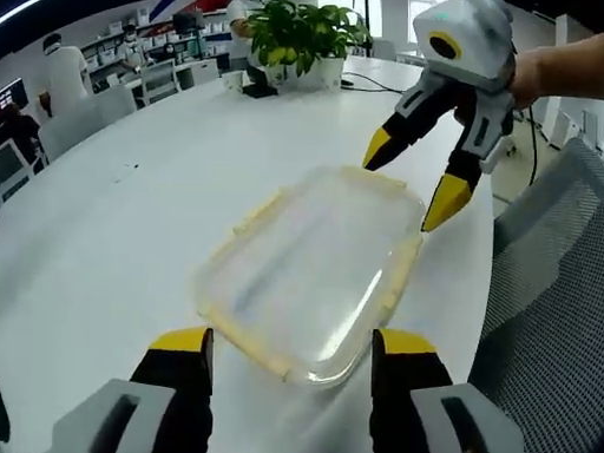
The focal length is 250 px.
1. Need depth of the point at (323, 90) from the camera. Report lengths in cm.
69.9 cm
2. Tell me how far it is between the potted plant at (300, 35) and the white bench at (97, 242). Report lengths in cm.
70.0 cm
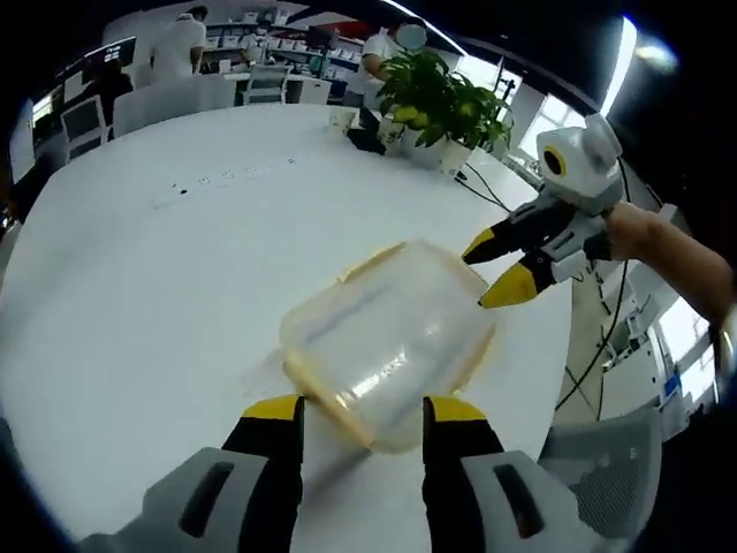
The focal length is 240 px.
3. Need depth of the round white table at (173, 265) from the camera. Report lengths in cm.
20.1 cm
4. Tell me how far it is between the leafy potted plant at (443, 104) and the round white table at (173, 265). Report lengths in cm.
61.1 cm
